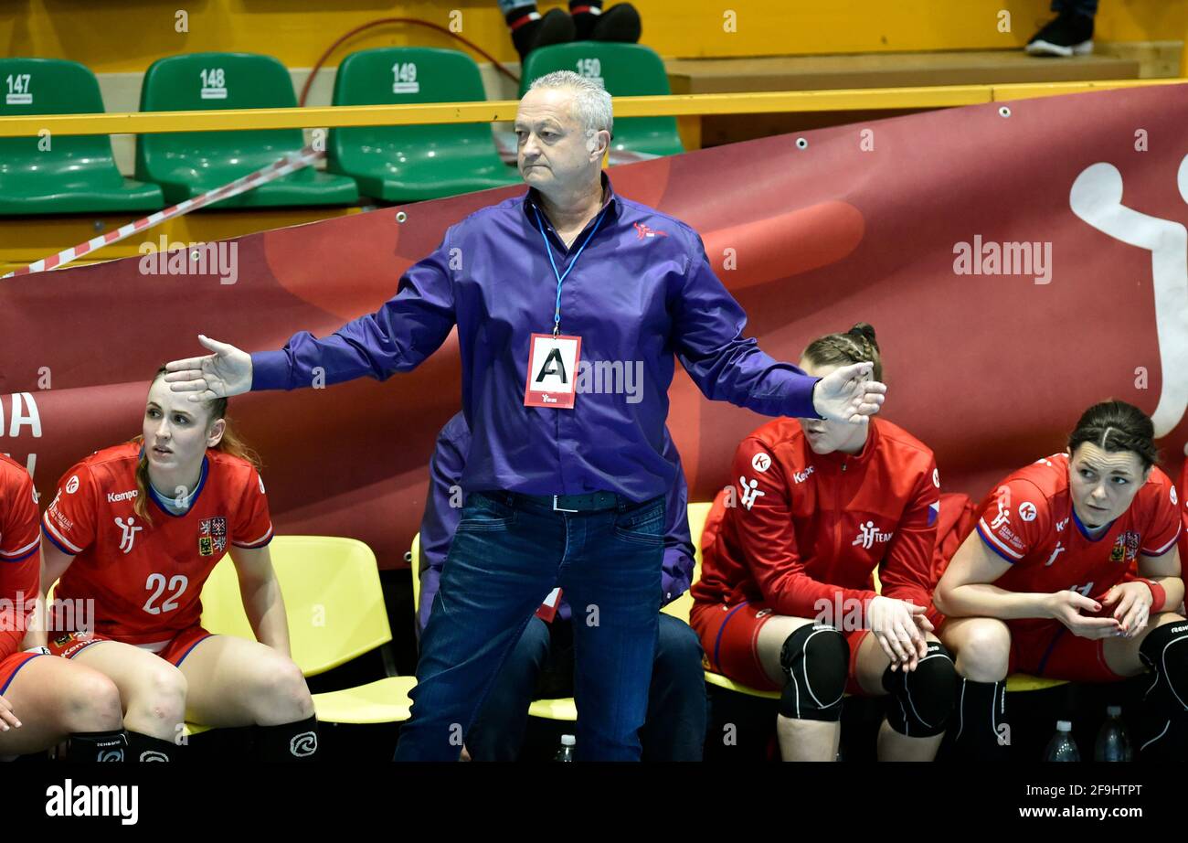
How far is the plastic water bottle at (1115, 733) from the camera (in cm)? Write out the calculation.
Edges: (1113, 704), (1113, 762)
Physical size ≈ 14.8 cm
Size in the image = 762 − 704 = 58 px
Focal length ≈ 1440 px
Depth = focal length × physical size / size in the image = 1440 × 14.8 / 58 = 367.4 cm
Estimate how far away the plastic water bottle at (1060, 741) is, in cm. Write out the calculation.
Edges: (1062, 719), (1062, 762)
Physical size ≈ 10.9 cm
Size in the image = 762 − 719 = 43 px
Depth = focal length × physical size / size in the image = 1440 × 10.9 / 43 = 365.0 cm
